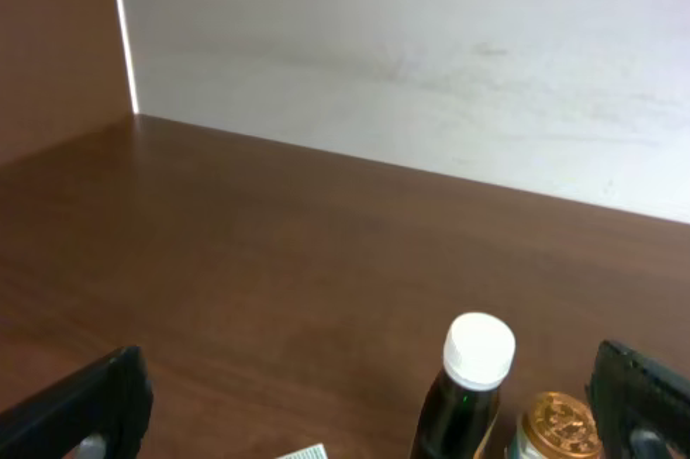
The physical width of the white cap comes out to 3.0 centimetres.
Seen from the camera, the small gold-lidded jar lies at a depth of 23.2 centimetres.
